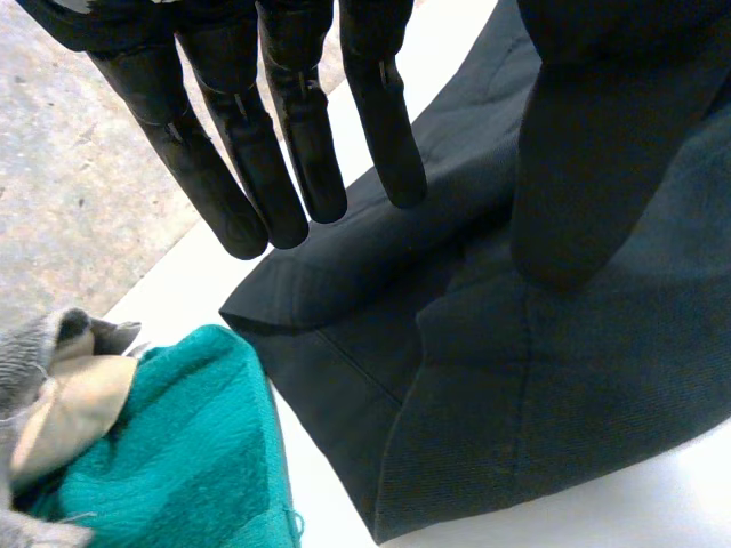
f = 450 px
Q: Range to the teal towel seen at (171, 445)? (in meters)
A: The teal towel seen at (171, 445) sits 0.216 meters from the camera.
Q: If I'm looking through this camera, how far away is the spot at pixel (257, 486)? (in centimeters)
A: The spot at pixel (257, 486) lies at roughly 16.2 centimeters from the camera.
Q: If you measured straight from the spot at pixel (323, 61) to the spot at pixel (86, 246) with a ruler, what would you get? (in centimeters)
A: A string stretched from the spot at pixel (323, 61) to the spot at pixel (86, 246) would measure 36.5 centimeters.
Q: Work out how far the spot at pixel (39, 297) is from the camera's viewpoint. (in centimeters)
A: In camera coordinates, the spot at pixel (39, 297) has a depth of 46.3 centimeters.
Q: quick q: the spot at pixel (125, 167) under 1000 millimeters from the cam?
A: yes
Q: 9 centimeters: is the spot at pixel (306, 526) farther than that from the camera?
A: yes
